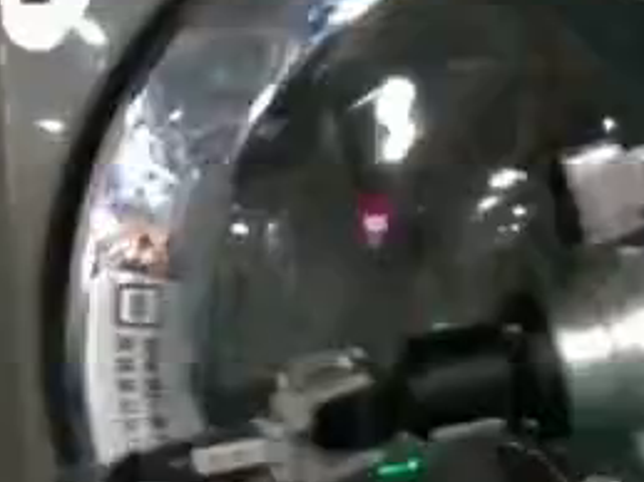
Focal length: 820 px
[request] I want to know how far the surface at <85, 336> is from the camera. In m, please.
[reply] 0.457 metres.
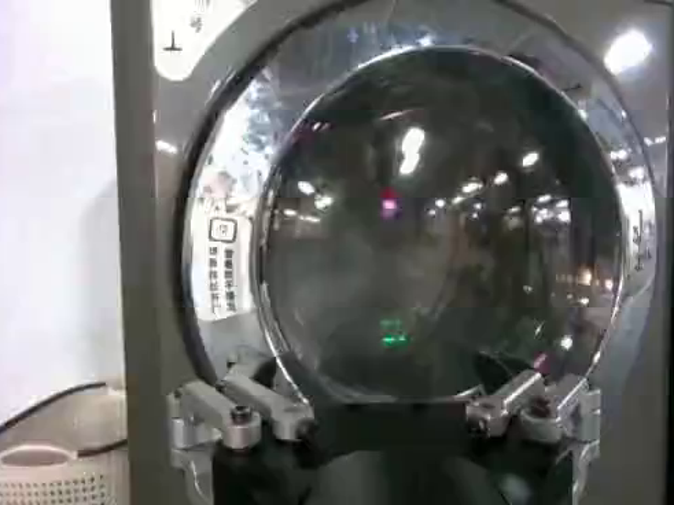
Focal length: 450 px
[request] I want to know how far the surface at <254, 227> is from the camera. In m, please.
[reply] 0.458 metres.
